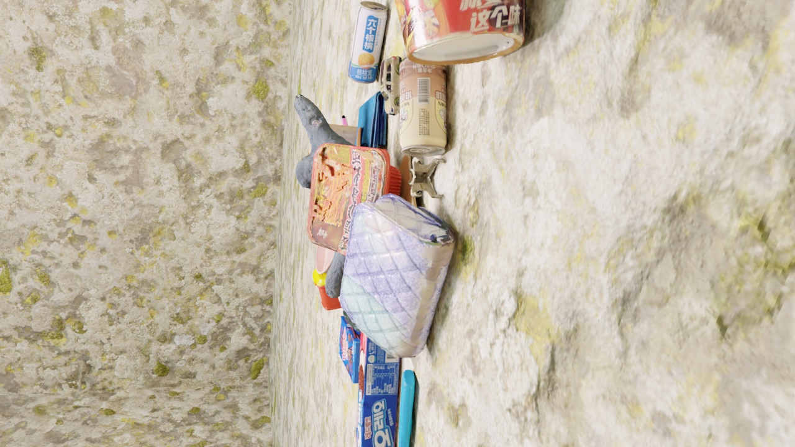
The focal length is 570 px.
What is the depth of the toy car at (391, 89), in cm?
89.7
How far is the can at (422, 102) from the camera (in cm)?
71.1
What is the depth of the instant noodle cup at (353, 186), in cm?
86.9
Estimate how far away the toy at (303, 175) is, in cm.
98.0
